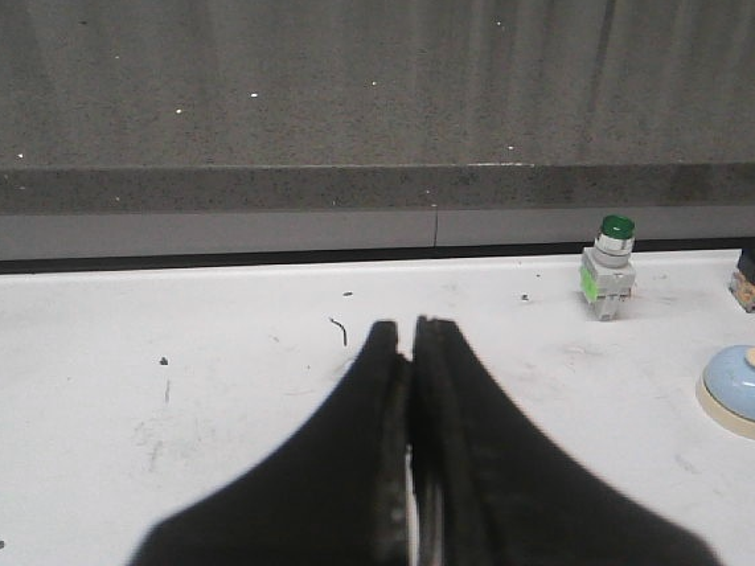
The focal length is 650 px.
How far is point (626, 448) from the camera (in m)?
0.409
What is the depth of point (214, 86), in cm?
65.4
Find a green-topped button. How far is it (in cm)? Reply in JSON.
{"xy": [618, 228], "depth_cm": 48.0}
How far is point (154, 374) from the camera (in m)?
0.444
